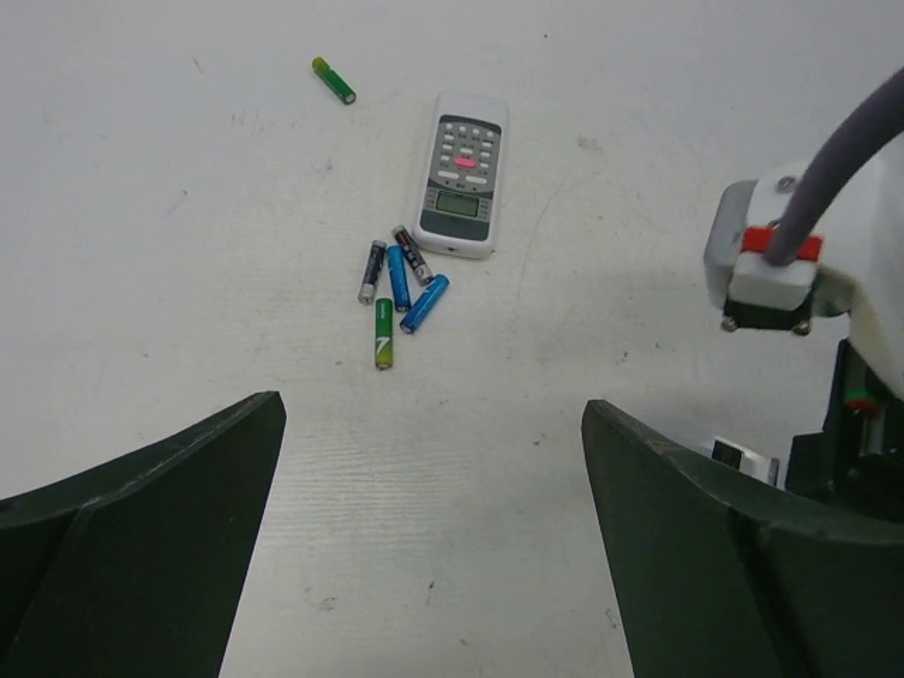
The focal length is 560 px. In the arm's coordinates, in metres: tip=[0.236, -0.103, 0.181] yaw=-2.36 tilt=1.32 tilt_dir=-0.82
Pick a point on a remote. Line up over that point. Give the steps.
Remote: at (456, 225)
Spot straight below the gripper: (400, 506)
Offset right in the image ≈ 0.025 m
Offset up in the image ≈ 0.171 m
Image right, in the arm's axes = (cos(yaw), sin(yaw)) = (cos(-2.36), sin(-2.36)) = (-0.710, -0.704)
Image up, in the arm's axes = (-sin(yaw), cos(yaw)) = (0.704, -0.710)
Move = offset right * image right + offset up * image up = 0.025 * (-0.710, -0.704) + 0.171 * (0.704, -0.710) = (0.103, -0.139) m
Goal = tip + move = (0.236, -0.103) + (0.103, -0.139) = (0.339, -0.242) m
Distance to move = sqrt(0.103^2 + (-0.139)^2) = 0.173 m
Already lined up (within 0.02 m)? 0.173 >= 0.02, so no
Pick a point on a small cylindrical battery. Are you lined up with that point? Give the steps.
Small cylindrical battery: at (377, 247)
Spot straight below the gripper: (400, 506)
Offset right in the image ≈ -0.023 m
Offset up in the image ≈ 0.155 m
Image right, in the arm's axes = (cos(yaw), sin(yaw)) = (cos(-2.36), sin(-2.36)) = (-0.710, -0.704)
Image up, in the arm's axes = (-sin(yaw), cos(yaw)) = (0.704, -0.710)
Move = offset right * image right + offset up * image up = -0.023 * (-0.710, -0.704) + 0.155 * (0.704, -0.710) = (0.125, -0.094) m
Goal = tip + move = (0.236, -0.103) + (0.125, -0.094) = (0.361, -0.197) m
Distance to move = sqrt(0.125^2 + (-0.094)^2) = 0.156 m
Lined up (within 0.02 m)? 0.156 >= 0.02, so no
